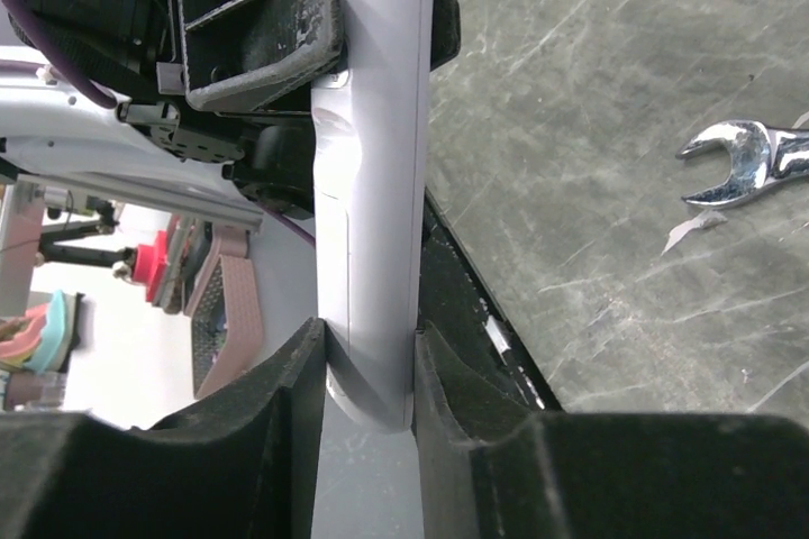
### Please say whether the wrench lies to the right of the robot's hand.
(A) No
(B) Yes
B

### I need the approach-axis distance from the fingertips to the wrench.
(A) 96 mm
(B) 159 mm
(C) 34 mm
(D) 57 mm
A

